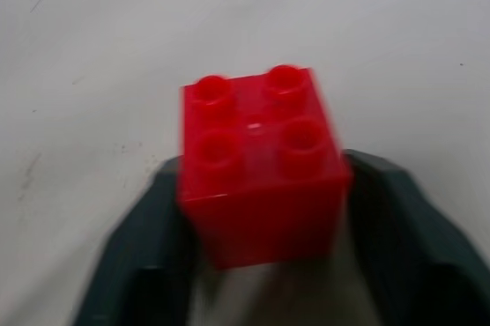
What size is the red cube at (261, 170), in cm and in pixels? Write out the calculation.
Actual size: about 4.5 cm
Edges: (248, 77), (275, 261)
Apparent size = sqrt((275 - 248)^2 + (261 - 77)^2) = 186 px
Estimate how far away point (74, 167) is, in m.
0.11
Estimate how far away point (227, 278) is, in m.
0.08
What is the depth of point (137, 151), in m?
0.11
